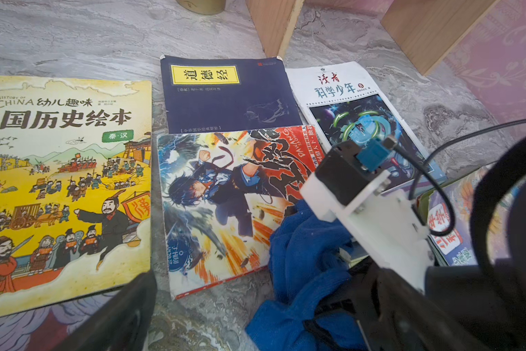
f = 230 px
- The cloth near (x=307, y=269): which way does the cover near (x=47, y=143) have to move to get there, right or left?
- right
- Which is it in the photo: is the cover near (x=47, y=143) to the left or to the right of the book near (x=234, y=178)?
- left
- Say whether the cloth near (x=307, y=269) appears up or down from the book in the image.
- down
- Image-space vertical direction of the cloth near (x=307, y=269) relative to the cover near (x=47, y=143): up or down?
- down
